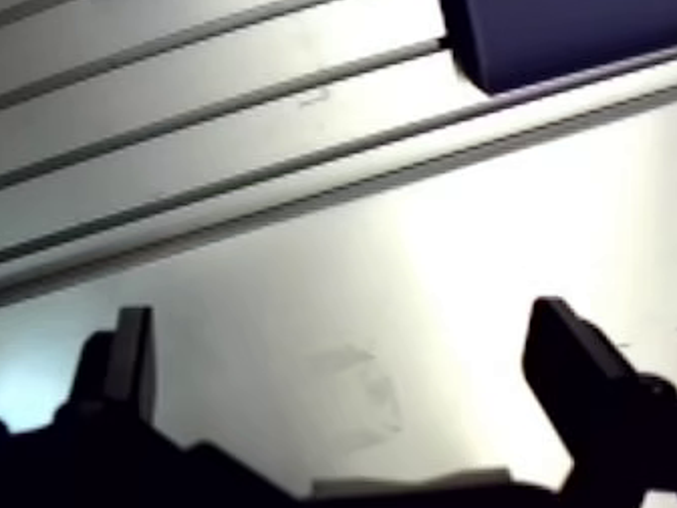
the dark blue rectangular tray near (x=569, y=29) camera distance - 478mm.
distance camera to the slotted aluminium table near (x=164, y=148) - 475mm.
distance between the dark blue rectangular tray near (x=569, y=29) and the slotted aluminium table near (x=164, y=148) - 275mm.
distance from the surface at (x=418, y=174) to the surface at (x=383, y=113) - 46mm.
true distance the surface at (x=242, y=156) to the surface at (x=478, y=47) - 163mm.
